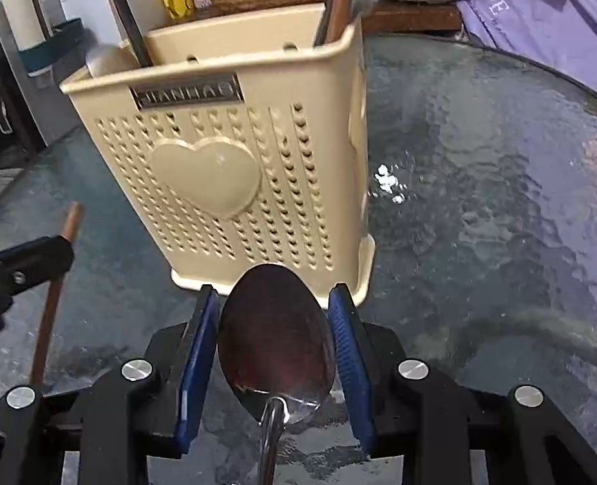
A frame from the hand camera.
Query: Is the distance from the camera to the surface at x=391, y=179 smaller than the distance from the camera to the surface at x=246, y=360?
Result: no
Query: Is the distance from the camera to the surface at x=274, y=328 smaller than the distance from the camera to the surface at x=495, y=251?
Result: yes
Query: Is the distance from the camera to the surface at x=429, y=64 smaller than the distance from the camera to the surface at x=558, y=250?
Result: no
Query: what depth is the surface at x=59, y=214 at
Answer in mm.
Result: Close to 359 millimeters.
Query: How much is the distance from the surface at x=246, y=360 to the surface at x=429, y=64, in mm?
Result: 472 millimeters
